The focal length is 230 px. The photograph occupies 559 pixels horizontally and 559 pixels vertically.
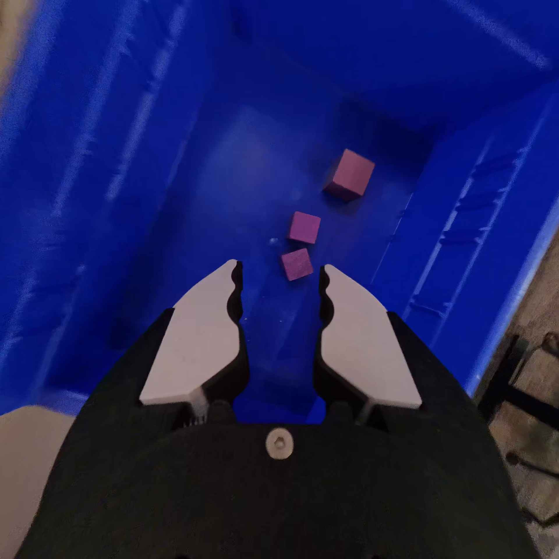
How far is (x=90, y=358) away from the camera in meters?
0.17

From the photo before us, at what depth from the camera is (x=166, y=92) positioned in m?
0.14

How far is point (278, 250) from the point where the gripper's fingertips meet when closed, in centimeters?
5.2

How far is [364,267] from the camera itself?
205mm

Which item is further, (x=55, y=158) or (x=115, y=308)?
(x=115, y=308)

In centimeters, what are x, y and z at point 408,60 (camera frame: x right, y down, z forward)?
(8.1, -13.6, 14.6)

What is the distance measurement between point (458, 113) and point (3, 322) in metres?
0.29

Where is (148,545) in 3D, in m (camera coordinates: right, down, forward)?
(-0.021, 0.043, 0.038)

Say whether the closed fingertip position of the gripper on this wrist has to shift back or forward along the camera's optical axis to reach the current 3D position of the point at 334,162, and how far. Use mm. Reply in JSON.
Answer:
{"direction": "forward", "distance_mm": 46}

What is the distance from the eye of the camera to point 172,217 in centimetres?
18.1

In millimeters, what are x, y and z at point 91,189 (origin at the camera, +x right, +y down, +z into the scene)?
(-93, -45, 116)

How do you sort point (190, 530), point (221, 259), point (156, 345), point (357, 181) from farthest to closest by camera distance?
1. point (221, 259)
2. point (357, 181)
3. point (156, 345)
4. point (190, 530)

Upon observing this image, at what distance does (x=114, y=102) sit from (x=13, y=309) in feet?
0.34

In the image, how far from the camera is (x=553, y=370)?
1248 mm

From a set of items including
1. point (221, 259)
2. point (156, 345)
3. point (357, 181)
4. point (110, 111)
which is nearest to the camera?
point (156, 345)

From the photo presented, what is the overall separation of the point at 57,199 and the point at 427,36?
0.682 feet

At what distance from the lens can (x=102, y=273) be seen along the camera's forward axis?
0.488ft

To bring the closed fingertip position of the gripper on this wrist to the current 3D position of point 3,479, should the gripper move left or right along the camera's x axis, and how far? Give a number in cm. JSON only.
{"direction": "left", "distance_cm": 22.1}

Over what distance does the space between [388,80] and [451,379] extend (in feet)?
0.64

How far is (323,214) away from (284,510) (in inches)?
7.26

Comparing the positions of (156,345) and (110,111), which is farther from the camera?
(110,111)

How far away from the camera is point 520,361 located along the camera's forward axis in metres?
1.20

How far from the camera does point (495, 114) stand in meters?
0.15

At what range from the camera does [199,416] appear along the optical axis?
2.63 inches

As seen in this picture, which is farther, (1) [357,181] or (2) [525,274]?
(1) [357,181]

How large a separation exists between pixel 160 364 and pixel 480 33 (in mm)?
213

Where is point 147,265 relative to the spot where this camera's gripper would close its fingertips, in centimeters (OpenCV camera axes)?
(-10.3, -0.3, 3.7)
